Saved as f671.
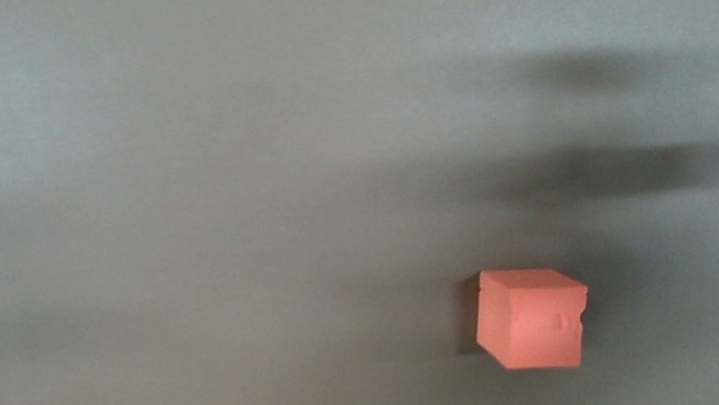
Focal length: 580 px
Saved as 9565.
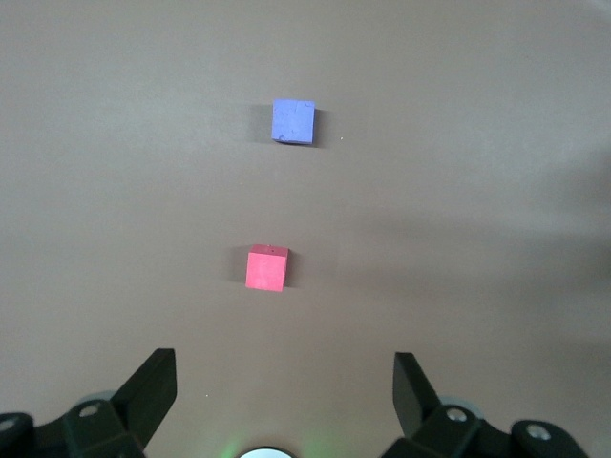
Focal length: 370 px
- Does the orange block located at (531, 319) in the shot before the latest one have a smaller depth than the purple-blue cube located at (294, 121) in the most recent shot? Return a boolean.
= True
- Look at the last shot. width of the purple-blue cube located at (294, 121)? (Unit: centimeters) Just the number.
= 6.4
